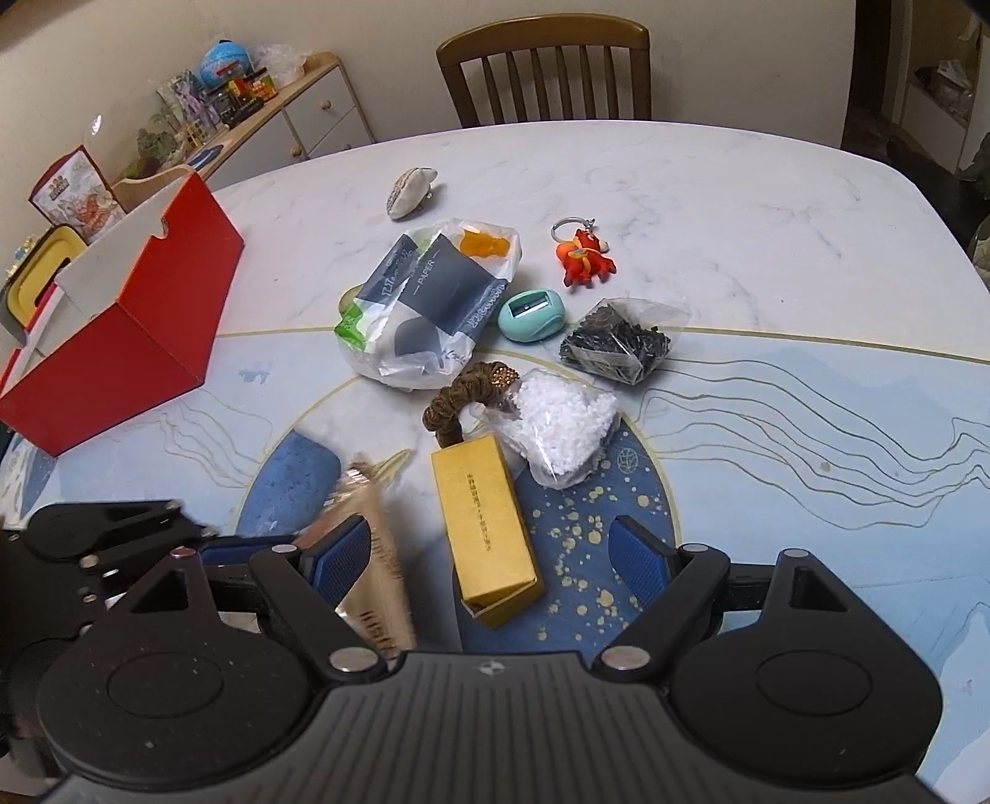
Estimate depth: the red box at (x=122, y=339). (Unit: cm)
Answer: About 26.8 cm
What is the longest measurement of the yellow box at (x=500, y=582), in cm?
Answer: About 8.0 cm
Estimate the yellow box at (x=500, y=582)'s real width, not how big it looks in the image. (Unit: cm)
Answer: About 3.1 cm
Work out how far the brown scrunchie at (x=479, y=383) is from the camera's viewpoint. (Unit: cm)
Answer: About 21.8 cm
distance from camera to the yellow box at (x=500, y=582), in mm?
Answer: About 173 mm
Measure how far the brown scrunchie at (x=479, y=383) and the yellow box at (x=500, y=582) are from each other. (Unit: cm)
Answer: About 9.2 cm
